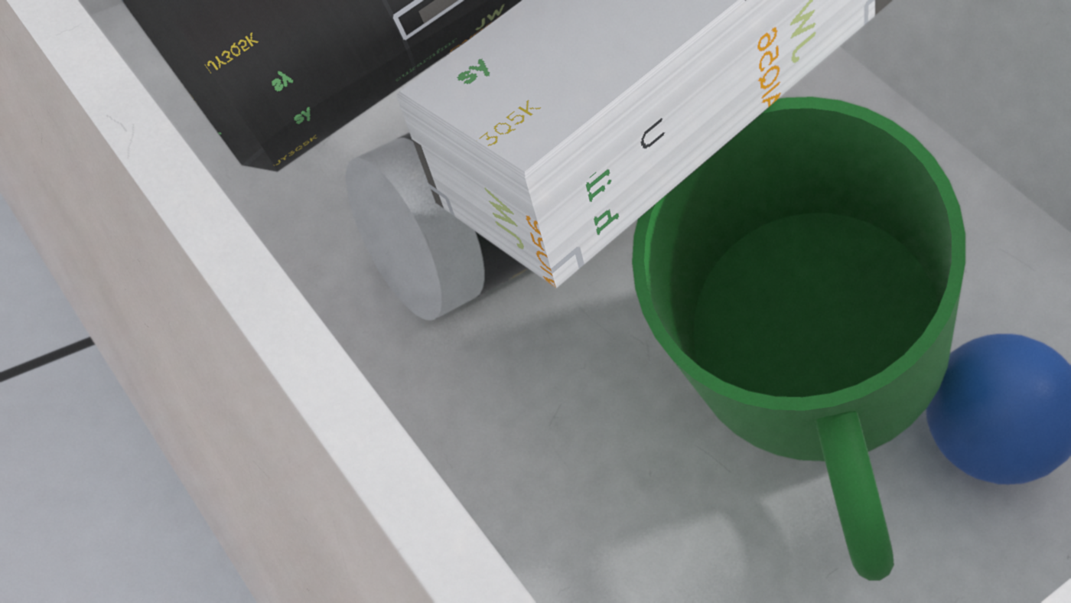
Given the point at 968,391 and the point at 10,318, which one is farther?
the point at 10,318

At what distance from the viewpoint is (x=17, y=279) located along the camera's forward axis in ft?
1.316

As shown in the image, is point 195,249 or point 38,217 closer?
point 195,249

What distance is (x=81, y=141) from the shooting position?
0.753 ft

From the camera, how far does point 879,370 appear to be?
14.02 inches

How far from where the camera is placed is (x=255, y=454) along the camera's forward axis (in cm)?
22.7

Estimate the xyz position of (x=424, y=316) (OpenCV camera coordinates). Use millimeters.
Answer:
(-34, 5, 387)

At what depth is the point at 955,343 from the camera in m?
0.399

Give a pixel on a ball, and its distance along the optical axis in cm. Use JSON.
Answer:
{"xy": [1004, 409], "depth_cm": 33.9}

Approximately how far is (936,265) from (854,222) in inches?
1.56

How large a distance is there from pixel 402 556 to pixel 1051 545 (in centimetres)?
25.5

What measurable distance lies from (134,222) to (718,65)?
0.130 meters

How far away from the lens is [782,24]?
288 millimetres

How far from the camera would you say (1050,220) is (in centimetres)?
43.3

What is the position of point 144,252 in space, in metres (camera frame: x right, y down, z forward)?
(-0.070, -0.009, 0.227)

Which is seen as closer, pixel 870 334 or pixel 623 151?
pixel 623 151

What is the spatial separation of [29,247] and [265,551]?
18.3cm

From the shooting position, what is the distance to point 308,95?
28.0 cm
